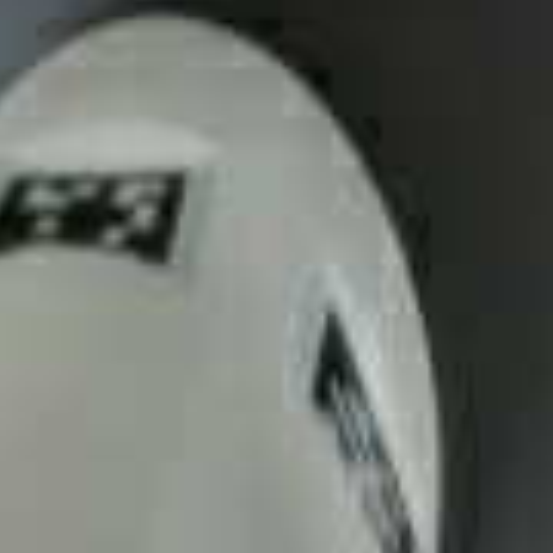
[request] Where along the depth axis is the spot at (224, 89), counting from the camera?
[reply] 13.8 cm
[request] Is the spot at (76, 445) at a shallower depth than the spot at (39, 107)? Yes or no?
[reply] yes
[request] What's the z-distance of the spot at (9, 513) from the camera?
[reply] 7.6 cm
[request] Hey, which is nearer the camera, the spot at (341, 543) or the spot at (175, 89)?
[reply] the spot at (341, 543)
